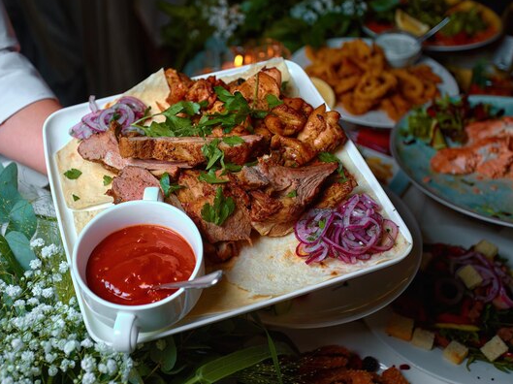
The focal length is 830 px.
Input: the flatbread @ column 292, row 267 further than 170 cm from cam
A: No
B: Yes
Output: A
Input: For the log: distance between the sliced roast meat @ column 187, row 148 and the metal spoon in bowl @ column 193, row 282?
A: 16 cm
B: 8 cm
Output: A
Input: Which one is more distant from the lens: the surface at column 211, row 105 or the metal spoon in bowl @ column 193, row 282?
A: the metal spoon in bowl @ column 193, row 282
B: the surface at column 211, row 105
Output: B
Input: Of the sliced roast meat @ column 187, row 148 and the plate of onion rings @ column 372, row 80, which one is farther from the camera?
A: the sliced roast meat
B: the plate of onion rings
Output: B
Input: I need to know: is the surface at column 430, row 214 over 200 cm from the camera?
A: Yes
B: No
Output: B
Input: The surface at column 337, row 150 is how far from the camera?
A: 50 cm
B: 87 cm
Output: B
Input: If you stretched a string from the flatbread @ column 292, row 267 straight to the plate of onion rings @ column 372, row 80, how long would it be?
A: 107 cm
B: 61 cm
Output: B
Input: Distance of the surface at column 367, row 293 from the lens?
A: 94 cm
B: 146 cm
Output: A
